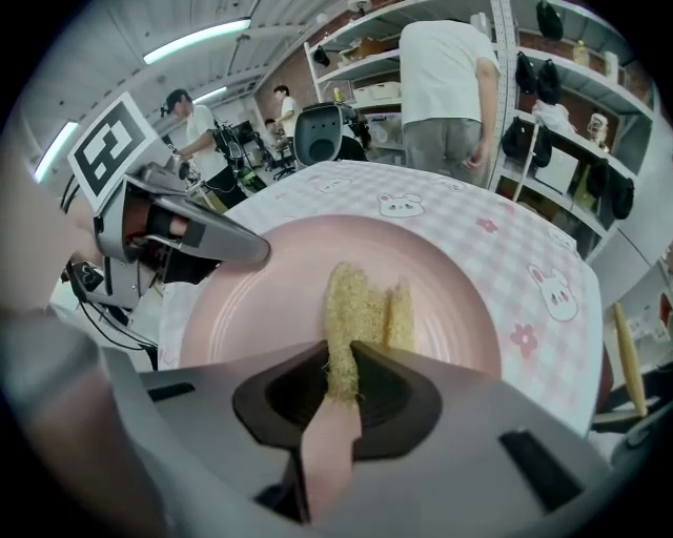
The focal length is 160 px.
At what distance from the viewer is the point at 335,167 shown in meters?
0.45

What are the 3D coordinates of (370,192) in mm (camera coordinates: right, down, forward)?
(60, -144, 301)

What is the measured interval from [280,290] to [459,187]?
0.38 meters

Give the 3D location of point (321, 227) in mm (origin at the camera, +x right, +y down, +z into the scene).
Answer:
(-20, -37, 156)

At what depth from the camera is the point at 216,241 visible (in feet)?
0.34

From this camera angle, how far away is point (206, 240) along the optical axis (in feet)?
0.32

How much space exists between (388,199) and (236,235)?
0.831 ft

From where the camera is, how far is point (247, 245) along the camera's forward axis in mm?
128

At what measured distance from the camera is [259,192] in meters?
0.45

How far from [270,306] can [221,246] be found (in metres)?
0.07

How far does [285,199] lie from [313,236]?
268 millimetres

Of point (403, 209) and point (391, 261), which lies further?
point (403, 209)

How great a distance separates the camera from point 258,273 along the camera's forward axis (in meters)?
0.15

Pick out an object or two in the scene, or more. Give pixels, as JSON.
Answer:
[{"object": "sponge", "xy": [352, 314]}]

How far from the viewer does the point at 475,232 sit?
7.27 inches

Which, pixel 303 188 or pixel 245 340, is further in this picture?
pixel 303 188

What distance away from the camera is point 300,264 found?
0.517ft

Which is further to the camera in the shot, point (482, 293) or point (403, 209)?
point (403, 209)
